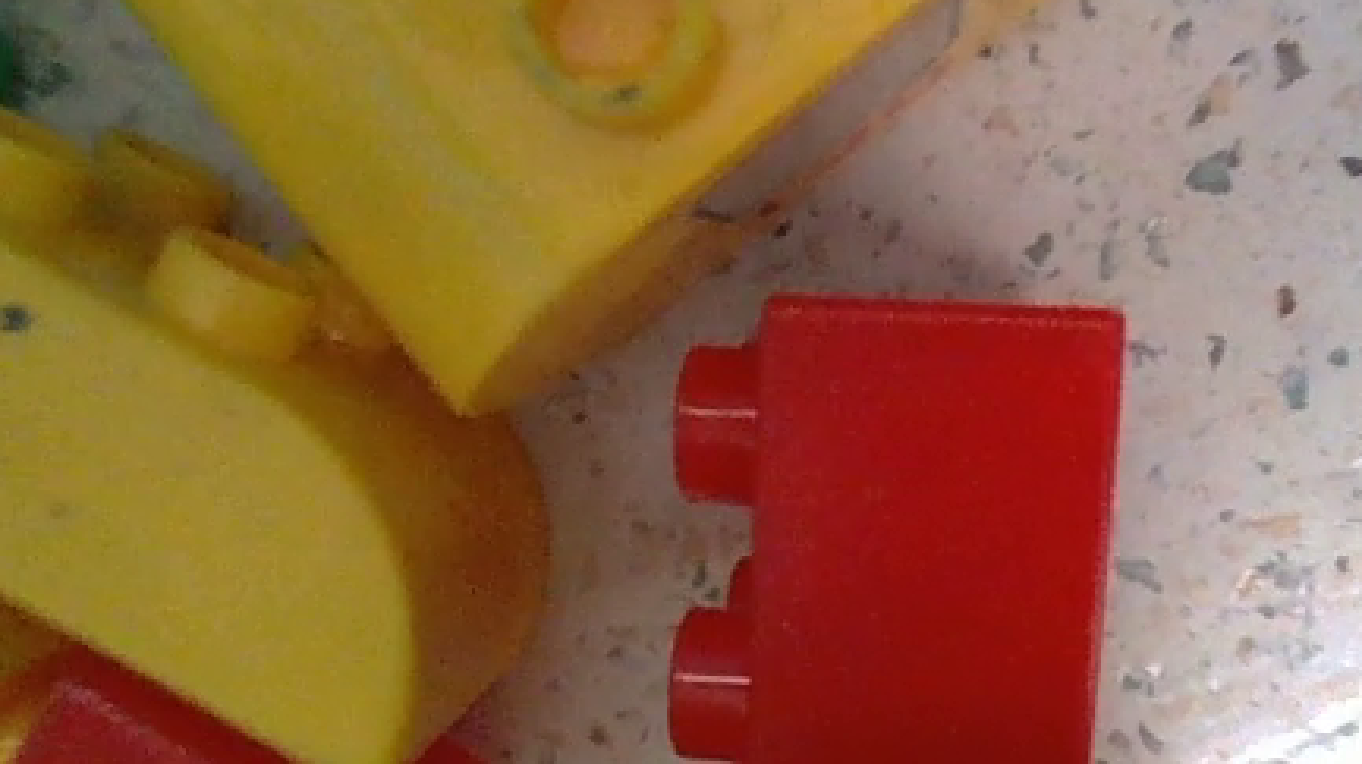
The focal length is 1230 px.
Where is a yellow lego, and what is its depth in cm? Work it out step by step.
Pixel: (139, 426)
Opposite edges: (46, 628), (256, 251)
Apparent size = sqrt((256 - 46)**2 + (628 - 251)**2) = 432 px
Actual size ~ 2.6 cm
Distance from the camera = focal length * actual size / apparent size = 1230 * 2.6 / 432 = 7.4 cm
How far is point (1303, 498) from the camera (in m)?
0.101
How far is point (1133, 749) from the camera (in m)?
0.105
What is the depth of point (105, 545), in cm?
7.1
